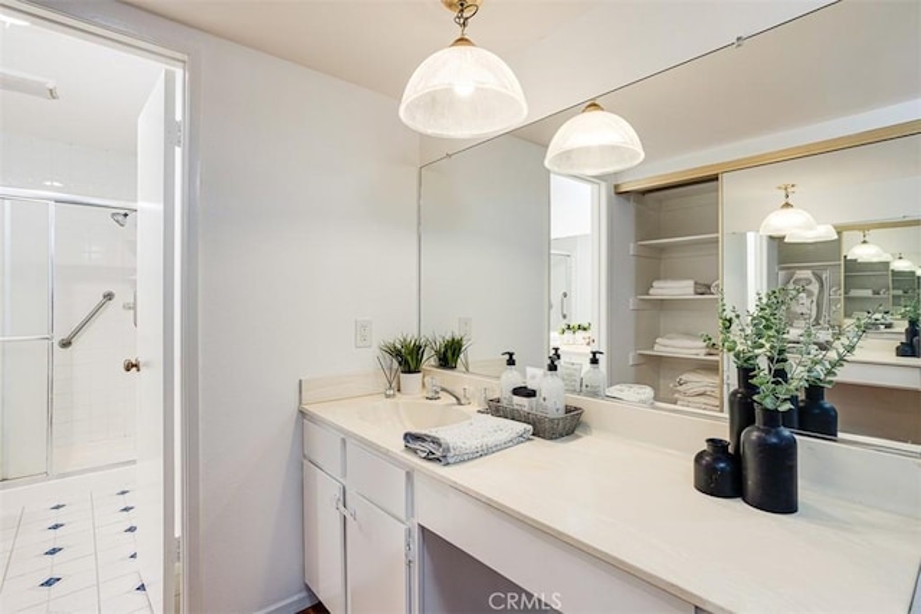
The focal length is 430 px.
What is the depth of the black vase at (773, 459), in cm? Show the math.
Opposite edges: (767, 408), (769, 512)
Actual span ≈ 20.6 cm
Span in the image = √((769 − 767)² + (512 − 408)²) = 104 px
Depth = focal length × actual span ÷ span in the image = 430 × 20.6 ÷ 104 = 85.2 cm
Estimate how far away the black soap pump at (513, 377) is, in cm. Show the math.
Opposite edges: (512, 351), (505, 404)
Actual span ≈ 19.1 cm
Span in the image = √((512 − 505)² + (404 − 351)²) = 53 px
Depth = focal length × actual span ÷ span in the image = 430 × 19.1 ÷ 53 = 155.0 cm
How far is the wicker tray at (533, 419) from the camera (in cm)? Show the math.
Opposite edges: (487, 411), (581, 420)
Actual span ≈ 29.4 cm
Span in the image = √((581 − 487)² + (420 − 411)²) = 94 px
Depth = focal length × actual span ÷ span in the image = 430 × 29.4 ÷ 94 = 134.5 cm
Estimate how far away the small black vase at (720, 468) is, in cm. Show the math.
Opposite edges: (717, 438), (717, 498)
Actual span ≈ 12.8 cm
Span in the image = 498 − 438 = 60 px
Depth = focal length × actual span ÷ span in the image = 430 × 12.8 ÷ 60 = 91.7 cm
